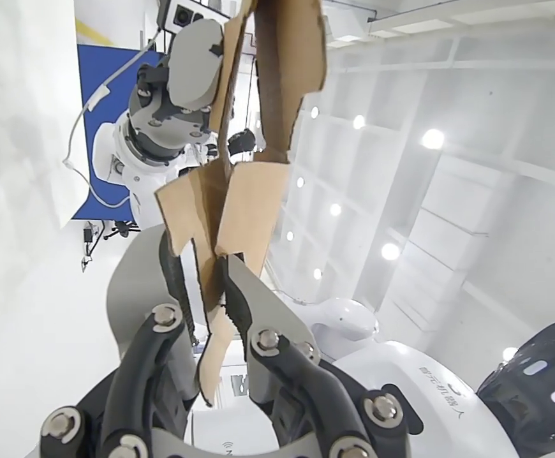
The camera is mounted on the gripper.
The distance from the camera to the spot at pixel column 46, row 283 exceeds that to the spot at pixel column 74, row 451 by 1.76 meters.
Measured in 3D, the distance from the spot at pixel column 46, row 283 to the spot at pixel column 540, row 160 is 5.36 meters.
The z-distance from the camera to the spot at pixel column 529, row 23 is 4.09 meters.
